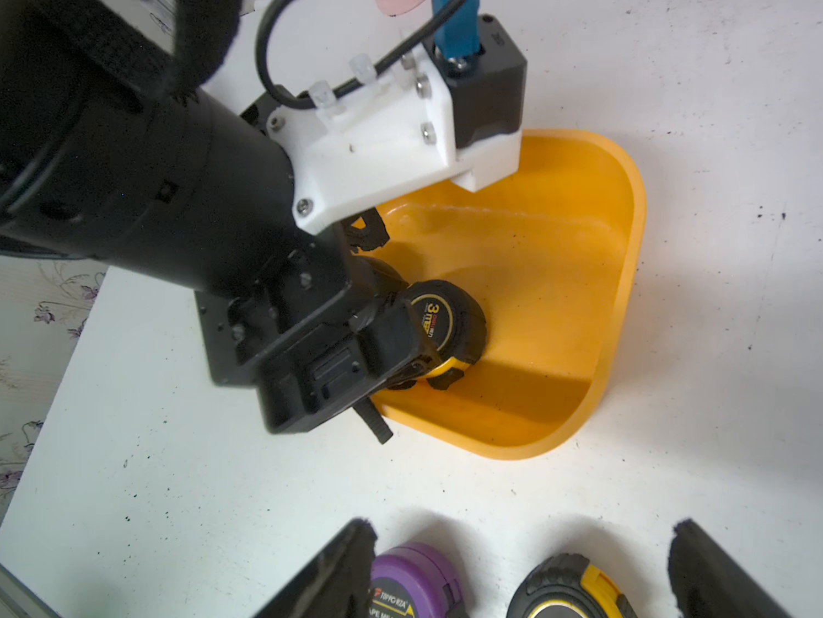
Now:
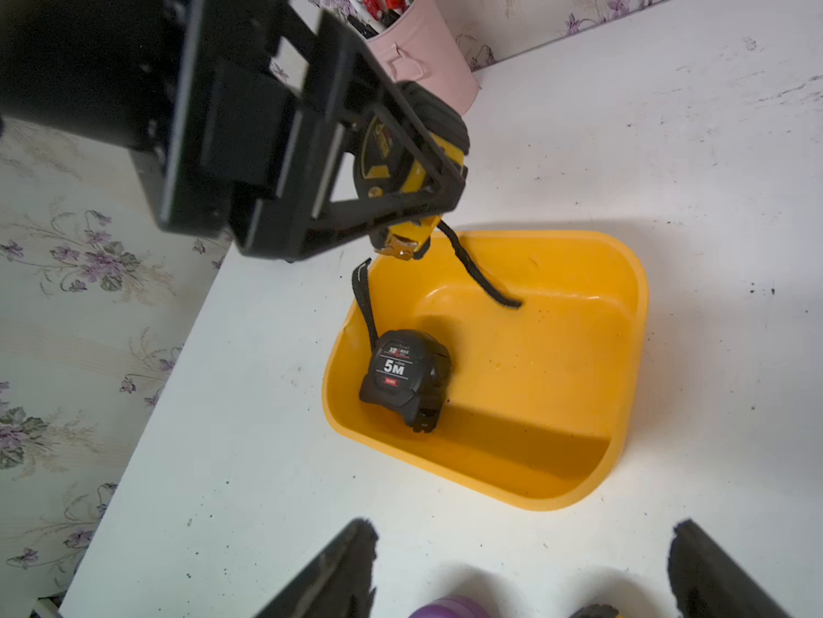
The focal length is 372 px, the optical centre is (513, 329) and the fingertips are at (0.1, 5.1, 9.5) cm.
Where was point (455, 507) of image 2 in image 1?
[415, 451]
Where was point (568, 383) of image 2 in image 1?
[545, 318]
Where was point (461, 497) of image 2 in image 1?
[422, 441]
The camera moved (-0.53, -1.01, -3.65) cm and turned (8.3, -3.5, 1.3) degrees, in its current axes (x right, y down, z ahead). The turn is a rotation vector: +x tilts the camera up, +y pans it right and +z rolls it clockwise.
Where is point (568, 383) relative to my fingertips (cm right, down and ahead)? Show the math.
Same point in image 1: (545, 318)
Lens distortion: small, but non-square pixels can throw off triangulation
Estimated depth: about 27.9 cm
Right of the camera: about 4.1 cm
Down from the camera: about 3.8 cm
Offset = (right, down, depth) - fingertips = (4.1, 3.8, 27.9) - (0.1, 5.1, 9.5) = (4.0, -1.3, 18.4) cm
Would closing now pinch that exact spot? no
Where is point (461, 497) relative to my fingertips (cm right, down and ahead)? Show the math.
Same point in image 1: (422, 441)
Lens distortion: small
Corrected for the turn = (422, 441) rotated by (-8.3, 3.5, -1.3) degrees = (445, 503)
Shift in x = 445 - 461 = -16 px
Pixels from centre = 445 - 513 = -68 px
Depth = (focal length * move right - pixels from centre * move ahead) / shift = (372 * (-0.53) - (-68) * (-3.65)) / (-16) = (-197.16 - 248.2) / (-16) = -445.36 / (-16) = 27.8 cm
Right of the camera: about -3.9 cm
Down from the camera: about 11.7 cm
Offset = (right, down, depth) - fingertips = (-3.9, 11.7, 27.8) - (0.1, 5.1, 9.5) = (-4.0, 6.6, 18.3) cm
Would closing now pinch that exact spot? no
